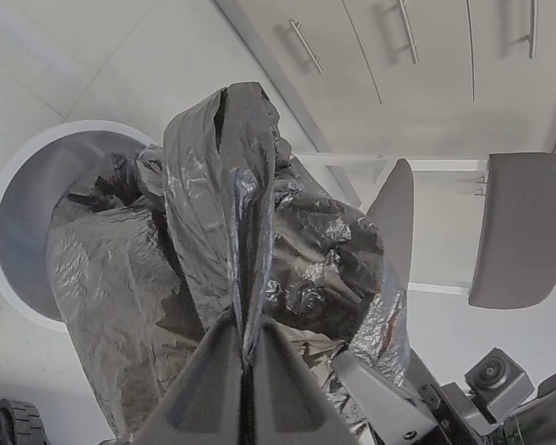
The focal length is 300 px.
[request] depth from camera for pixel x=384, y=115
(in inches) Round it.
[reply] approx. 30 inches
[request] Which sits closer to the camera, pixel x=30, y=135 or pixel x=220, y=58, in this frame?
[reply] pixel x=30, y=135
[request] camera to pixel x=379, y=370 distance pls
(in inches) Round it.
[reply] approx. 6 inches
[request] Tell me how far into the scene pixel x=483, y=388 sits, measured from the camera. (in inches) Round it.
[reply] approx. 6 inches
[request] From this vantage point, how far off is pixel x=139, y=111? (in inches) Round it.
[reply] approx. 21 inches
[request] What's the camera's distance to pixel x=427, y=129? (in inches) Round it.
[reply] approx. 29 inches
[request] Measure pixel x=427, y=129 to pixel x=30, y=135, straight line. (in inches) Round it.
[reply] approx. 35 inches
